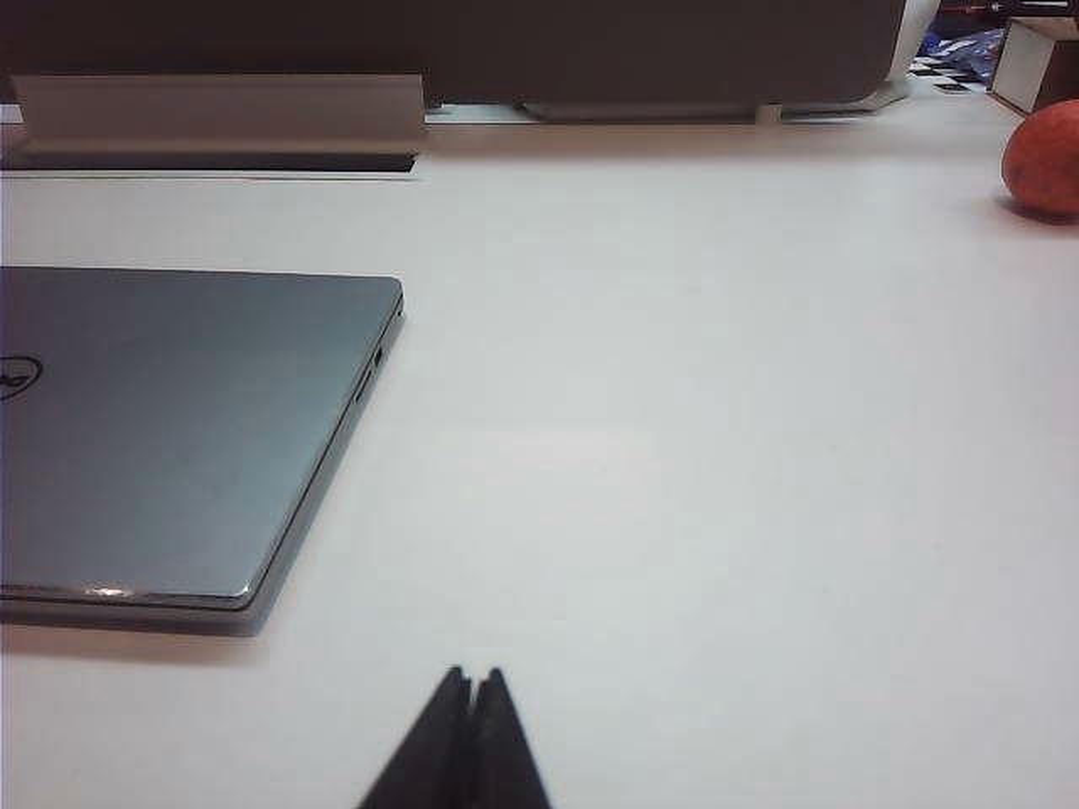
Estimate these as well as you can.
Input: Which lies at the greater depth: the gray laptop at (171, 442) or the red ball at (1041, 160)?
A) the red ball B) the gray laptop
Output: A
